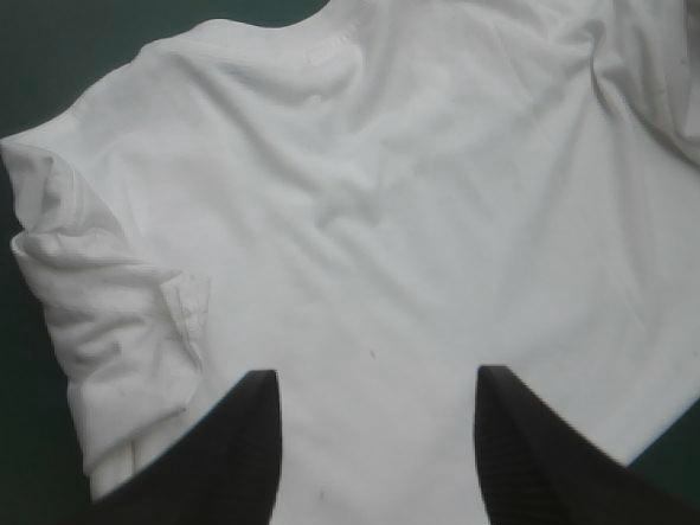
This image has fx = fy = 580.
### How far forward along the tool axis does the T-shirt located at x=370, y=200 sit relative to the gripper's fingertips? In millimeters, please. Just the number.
227

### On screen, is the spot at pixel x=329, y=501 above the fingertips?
no

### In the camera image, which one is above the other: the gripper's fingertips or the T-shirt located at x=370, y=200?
the T-shirt located at x=370, y=200

